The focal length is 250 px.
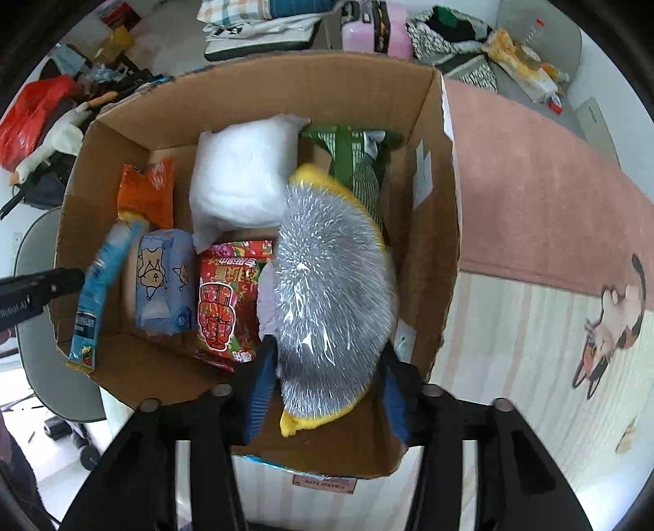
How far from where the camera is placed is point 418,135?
0.16 m

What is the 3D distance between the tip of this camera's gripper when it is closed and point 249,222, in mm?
112

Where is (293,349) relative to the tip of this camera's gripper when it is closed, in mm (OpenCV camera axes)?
(-16, -1, -12)

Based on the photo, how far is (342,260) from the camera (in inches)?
4.55

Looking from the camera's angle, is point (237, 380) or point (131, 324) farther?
point (131, 324)

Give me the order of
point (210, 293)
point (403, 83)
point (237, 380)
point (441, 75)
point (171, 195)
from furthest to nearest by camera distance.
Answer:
point (171, 195) → point (210, 293) → point (403, 83) → point (441, 75) → point (237, 380)

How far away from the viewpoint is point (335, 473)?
0.10m

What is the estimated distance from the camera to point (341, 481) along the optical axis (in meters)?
0.21

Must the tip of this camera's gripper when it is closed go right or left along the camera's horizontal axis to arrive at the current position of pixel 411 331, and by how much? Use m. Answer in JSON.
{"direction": "right", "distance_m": 0.051}

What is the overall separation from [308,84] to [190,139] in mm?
158

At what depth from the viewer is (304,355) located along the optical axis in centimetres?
11.6

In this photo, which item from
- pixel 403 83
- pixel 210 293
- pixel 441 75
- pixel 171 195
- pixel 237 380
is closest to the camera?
pixel 237 380

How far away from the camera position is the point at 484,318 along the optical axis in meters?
0.20

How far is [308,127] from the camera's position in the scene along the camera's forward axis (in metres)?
0.19

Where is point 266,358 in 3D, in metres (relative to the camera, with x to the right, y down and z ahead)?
(-0.025, 0.035, 0.100)

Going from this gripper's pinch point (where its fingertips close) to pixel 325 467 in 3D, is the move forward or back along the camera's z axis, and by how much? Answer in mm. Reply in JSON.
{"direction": "back", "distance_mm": 24}

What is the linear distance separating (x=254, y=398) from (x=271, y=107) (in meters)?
0.21

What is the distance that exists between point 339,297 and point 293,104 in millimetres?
164

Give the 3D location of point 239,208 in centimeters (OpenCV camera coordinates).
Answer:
(-6.4, -5.0, 17.5)

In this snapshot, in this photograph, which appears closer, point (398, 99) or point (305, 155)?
point (398, 99)

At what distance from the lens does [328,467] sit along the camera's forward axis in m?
0.10

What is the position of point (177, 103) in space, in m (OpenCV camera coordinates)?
(-0.133, -0.156, 0.157)

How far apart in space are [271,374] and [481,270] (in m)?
0.20

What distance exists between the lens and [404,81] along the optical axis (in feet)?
0.41

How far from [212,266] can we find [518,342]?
0.988ft

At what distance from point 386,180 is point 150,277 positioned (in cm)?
23.5

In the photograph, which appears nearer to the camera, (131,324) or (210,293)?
(210,293)
